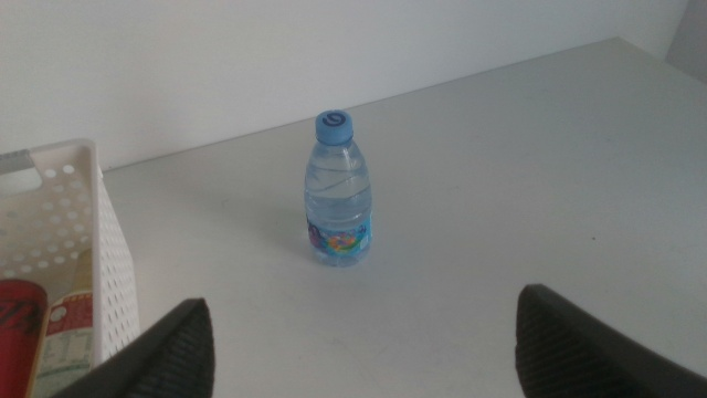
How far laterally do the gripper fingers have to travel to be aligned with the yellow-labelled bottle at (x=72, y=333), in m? Left: 0.206 meters.
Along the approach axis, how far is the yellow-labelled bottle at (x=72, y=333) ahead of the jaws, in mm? 204 millimeters.
